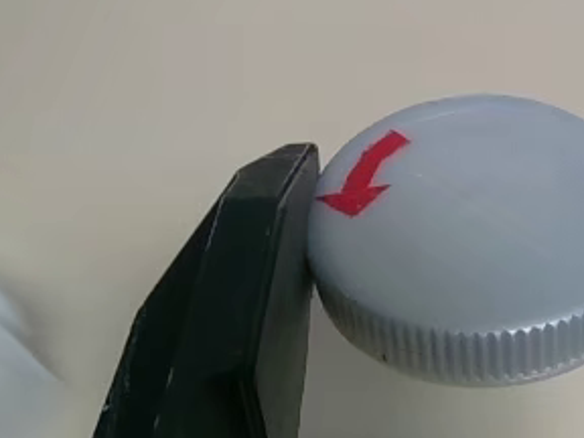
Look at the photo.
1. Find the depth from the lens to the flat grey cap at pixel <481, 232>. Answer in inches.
Around 4.2 inches.
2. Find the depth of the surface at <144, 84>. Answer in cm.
Roughly 30.6 centimetres.
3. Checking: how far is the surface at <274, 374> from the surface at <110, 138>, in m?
The distance is about 0.216 metres.
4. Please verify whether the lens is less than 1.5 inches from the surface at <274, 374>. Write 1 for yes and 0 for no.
0
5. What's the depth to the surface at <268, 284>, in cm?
Roughly 9.2 centimetres from the viewpoint.
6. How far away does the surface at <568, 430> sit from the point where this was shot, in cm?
I'd say 19.9 centimetres.
